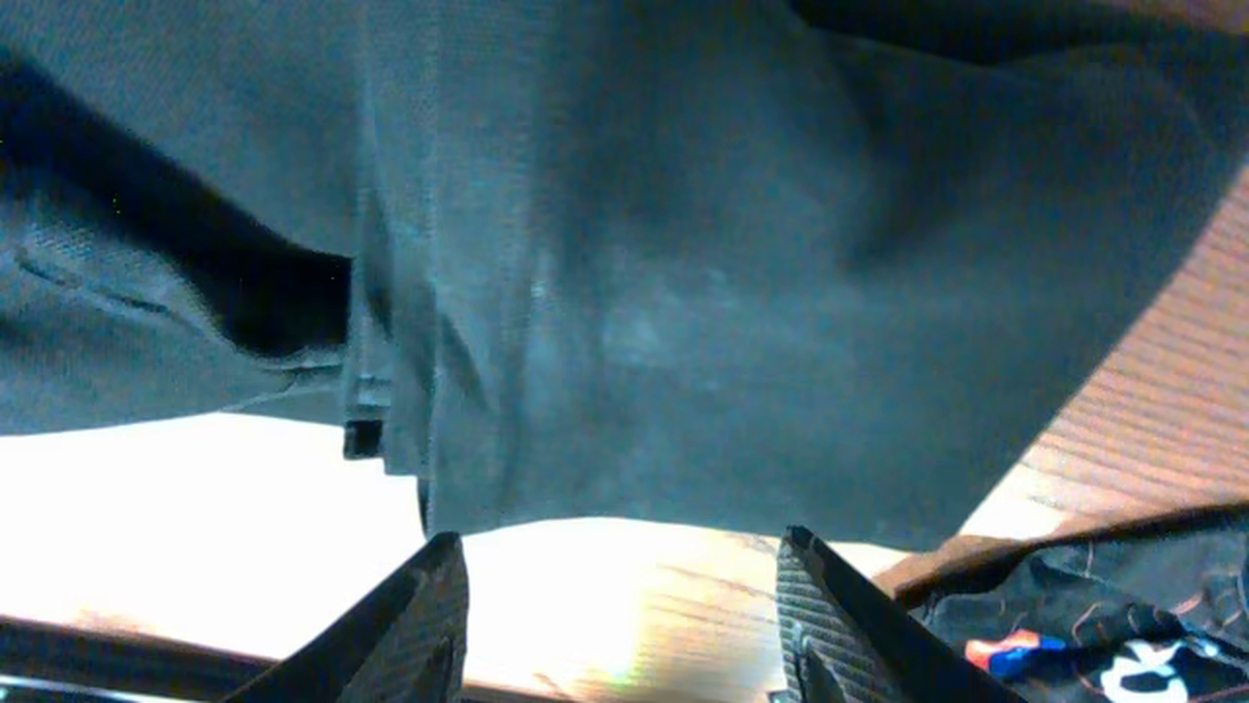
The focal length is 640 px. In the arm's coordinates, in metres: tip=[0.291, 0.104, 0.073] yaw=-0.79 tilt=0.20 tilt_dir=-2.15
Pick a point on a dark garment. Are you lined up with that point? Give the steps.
Dark garment: pixel (705, 262)
Where the gripper would land: (606, 304)
Offset right in the image ≈ 0.024 m
Offset up in the image ≈ 0.011 m
Image right, in the arm's axes = (cos(yaw), sin(yaw)) = (cos(-0.79), sin(-0.79)) = (0.704, -0.710)
Image up, in the arm's axes = (-sin(yaw), cos(yaw)) = (0.710, 0.704)
Move = offset right × image right + offset up × image up = 0.024 × (0.704, -0.710) + 0.011 × (0.710, 0.704) = (0.025, -0.009) m
New position = tip + move = (0.291, 0.104) + (0.025, -0.009) = (0.316, 0.095) m
Length of the move = √(0.025² + (-0.009)²) = 0.027 m
Lined up (within 0.02 m)? 0.027 ≥ 0.02, so no
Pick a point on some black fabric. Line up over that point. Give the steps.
Black fabric: pixel (1134, 596)
Where the gripper would land: (606, 304)
Offset right in the image ≈ 0.196 m
Offset up in the image ≈ -0.129 m
Image right, in the arm's axes = (cos(yaw), sin(yaw)) = (cos(-0.79), sin(-0.79)) = (0.704, -0.710)
Image up, in the arm's axes = (-sin(yaw), cos(yaw)) = (0.710, 0.704)
Move = offset right × image right + offset up × image up = 0.196 × (0.704, -0.710) + (-0.129) × (0.710, 0.704) = (0.046, -0.230) m
New position = tip + move = (0.291, 0.104) + (0.046, -0.230) = (0.337, -0.126) m
Length of the move = √(0.046² + (-0.230)²) = 0.235 m
Lined up before the move (within 0.02 m)? 0.235 ≥ 0.02, so no
